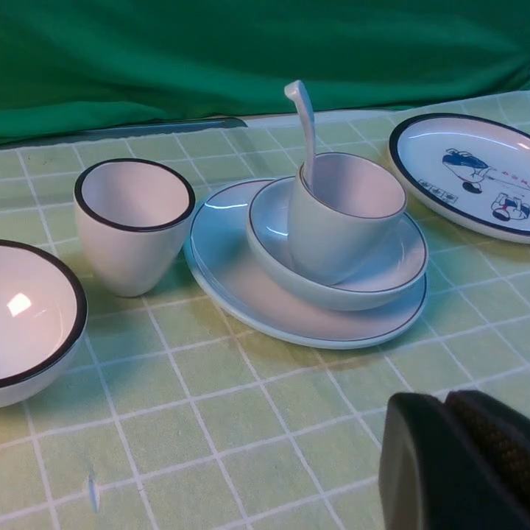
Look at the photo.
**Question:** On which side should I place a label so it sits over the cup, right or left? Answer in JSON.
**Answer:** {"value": "left"}

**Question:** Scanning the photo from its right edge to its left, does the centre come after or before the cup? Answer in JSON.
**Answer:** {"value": "before"}

